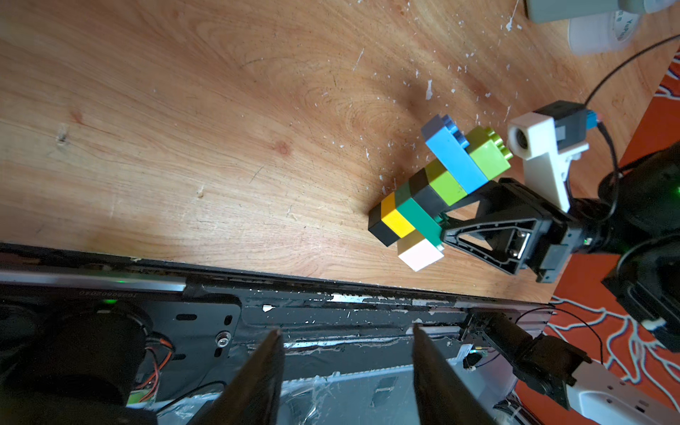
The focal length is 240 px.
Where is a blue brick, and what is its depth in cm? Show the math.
Pixel: (447, 142)
Edges: (429, 121), (482, 185)
Apparent size = √((482 − 429)² + (185 − 121)²) = 83 px
True size ≈ 7.1 cm
Depth = focal length × true size ÷ apparent size = 240 × 7.1 ÷ 83 = 20.5 cm
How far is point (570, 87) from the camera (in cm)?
37.8
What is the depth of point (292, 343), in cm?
28.1
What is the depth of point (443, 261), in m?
0.363
